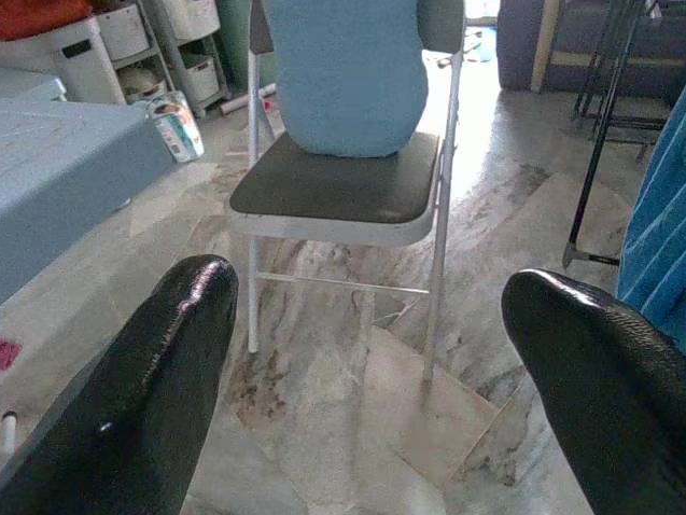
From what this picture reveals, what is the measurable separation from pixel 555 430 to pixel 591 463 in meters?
0.012

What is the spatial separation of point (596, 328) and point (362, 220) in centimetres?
64.5

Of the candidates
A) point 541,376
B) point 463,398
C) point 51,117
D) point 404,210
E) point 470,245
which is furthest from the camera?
point 470,245

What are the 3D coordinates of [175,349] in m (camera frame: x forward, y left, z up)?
(0.068, 0.026, -0.014)

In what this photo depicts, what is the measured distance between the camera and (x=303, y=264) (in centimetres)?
123.3

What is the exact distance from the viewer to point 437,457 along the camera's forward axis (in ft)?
2.692

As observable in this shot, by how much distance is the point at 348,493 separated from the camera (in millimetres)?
790

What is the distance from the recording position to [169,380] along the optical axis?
0.065 m

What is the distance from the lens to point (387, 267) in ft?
3.920

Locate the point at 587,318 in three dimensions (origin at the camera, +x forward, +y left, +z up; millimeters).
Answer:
(75, -42, -11)

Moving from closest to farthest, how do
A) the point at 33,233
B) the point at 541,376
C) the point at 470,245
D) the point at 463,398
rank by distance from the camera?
the point at 541,376, the point at 33,233, the point at 463,398, the point at 470,245

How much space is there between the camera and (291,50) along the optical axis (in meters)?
0.799

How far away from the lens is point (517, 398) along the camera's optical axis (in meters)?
0.888

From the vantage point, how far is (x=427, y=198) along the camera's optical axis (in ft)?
2.432

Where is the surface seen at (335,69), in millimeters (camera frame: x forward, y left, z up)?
(790, 13, 338)

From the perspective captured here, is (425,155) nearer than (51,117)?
No

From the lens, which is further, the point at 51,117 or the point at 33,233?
the point at 51,117

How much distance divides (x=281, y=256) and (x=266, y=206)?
19.90 inches

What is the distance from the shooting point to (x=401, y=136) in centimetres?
82.3

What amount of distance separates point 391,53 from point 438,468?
2.460 feet

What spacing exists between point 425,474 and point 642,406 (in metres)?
0.837

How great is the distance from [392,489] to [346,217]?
1.630 ft

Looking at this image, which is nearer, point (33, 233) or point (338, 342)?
point (33, 233)
